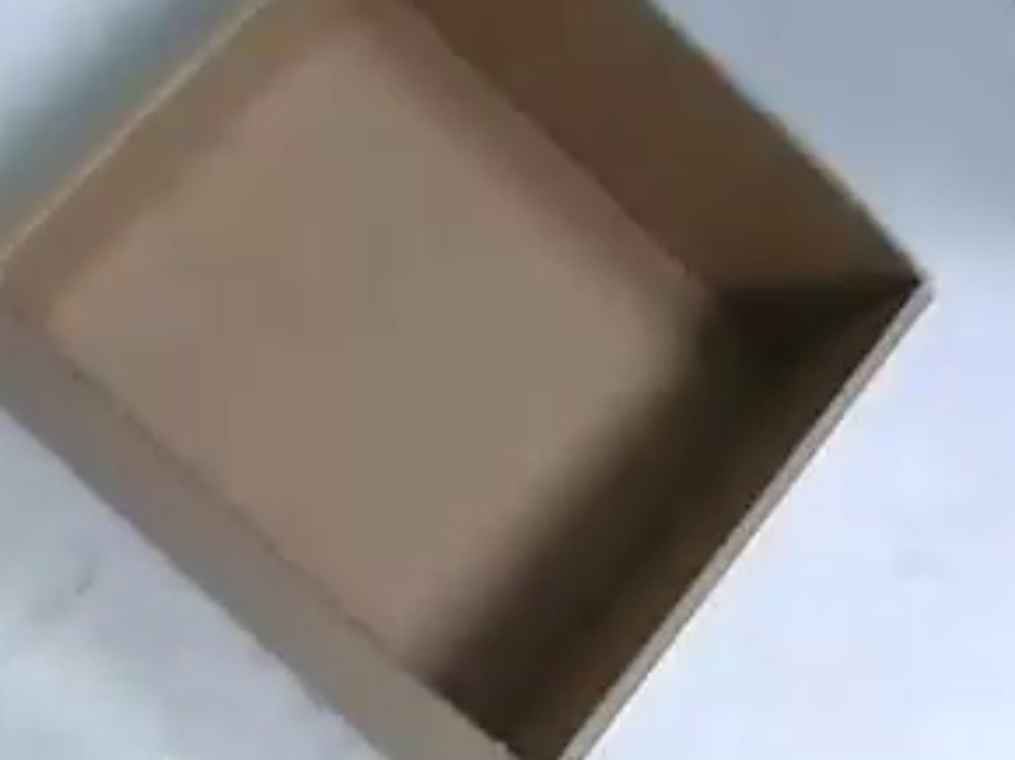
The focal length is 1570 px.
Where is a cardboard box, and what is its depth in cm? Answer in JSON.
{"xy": [393, 372], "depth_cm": 37.4}
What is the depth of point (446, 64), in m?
0.40
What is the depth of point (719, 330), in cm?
40.0
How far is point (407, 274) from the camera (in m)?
0.38
